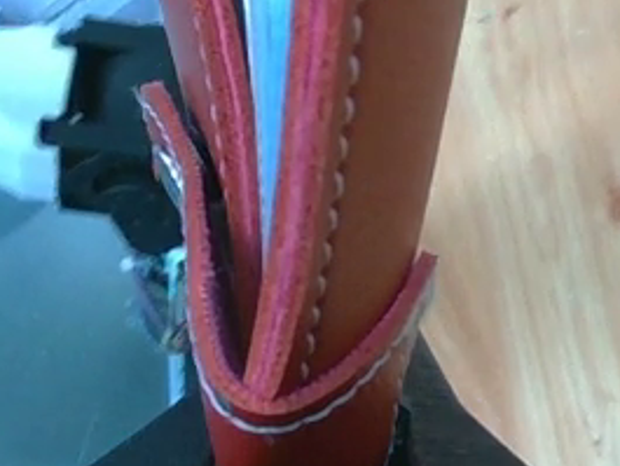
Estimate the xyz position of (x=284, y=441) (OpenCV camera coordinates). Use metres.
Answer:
(-0.002, 0.017, 0.084)

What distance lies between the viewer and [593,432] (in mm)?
388

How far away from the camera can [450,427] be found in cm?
10.0

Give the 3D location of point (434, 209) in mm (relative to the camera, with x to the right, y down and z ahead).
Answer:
(60, -11, 480)

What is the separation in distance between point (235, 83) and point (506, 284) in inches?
14.60

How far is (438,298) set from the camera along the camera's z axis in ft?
1.507

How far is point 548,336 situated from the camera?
0.416m

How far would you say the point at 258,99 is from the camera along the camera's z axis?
0.264 ft

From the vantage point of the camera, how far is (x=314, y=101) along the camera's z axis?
2.70 inches

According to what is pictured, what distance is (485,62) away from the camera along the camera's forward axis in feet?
1.623

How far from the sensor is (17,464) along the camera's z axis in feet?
2.013

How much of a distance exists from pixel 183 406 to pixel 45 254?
59.5 cm

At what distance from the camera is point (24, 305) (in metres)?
0.675

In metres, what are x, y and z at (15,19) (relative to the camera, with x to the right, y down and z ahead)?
(-0.234, -0.170, 0.816)

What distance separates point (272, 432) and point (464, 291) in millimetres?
377

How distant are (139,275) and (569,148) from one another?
0.892 ft
